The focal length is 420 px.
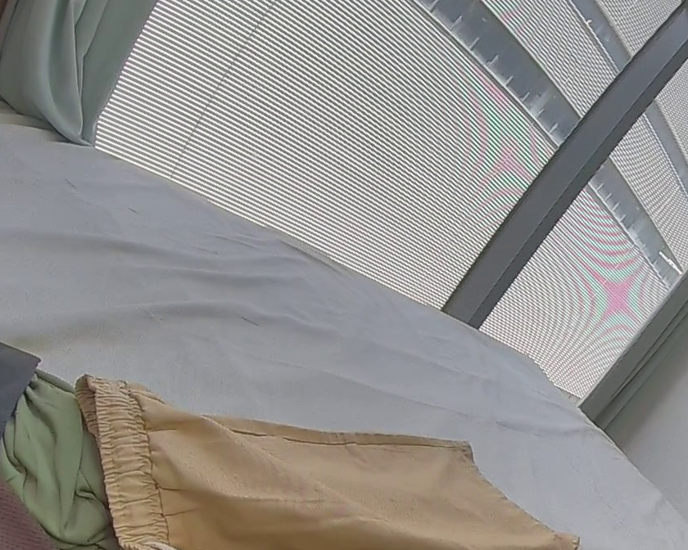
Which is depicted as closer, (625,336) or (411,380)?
(411,380)

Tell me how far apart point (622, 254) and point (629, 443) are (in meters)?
0.985

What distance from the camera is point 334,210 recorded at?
1355 mm

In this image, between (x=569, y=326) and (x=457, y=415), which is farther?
(x=569, y=326)

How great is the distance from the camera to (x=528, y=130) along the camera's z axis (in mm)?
1410

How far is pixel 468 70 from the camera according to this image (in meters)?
1.285

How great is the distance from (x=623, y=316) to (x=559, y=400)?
859mm

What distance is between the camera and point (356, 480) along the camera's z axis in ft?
1.187

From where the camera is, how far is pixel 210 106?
113.0cm

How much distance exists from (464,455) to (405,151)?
1.029m

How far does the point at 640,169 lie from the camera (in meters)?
1.490

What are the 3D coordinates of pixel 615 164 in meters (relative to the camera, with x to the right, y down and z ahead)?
(0.992, -0.494, 1.459)

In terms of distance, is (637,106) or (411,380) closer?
(411,380)

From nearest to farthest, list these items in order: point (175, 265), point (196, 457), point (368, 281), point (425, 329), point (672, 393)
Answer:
point (196, 457)
point (175, 265)
point (425, 329)
point (368, 281)
point (672, 393)

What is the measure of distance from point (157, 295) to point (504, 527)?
0.491 m

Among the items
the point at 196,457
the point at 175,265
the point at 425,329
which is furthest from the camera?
the point at 425,329

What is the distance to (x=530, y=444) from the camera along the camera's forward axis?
2.335ft

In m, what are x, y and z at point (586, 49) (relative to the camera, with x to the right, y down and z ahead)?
(0.758, -0.858, 1.330)

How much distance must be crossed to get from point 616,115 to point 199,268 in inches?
56.56

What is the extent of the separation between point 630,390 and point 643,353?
0.215 meters

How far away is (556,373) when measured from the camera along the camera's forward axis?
5.827 feet

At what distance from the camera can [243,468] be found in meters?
0.254

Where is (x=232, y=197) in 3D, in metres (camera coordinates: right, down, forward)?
(-0.307, -0.215, 1.244)
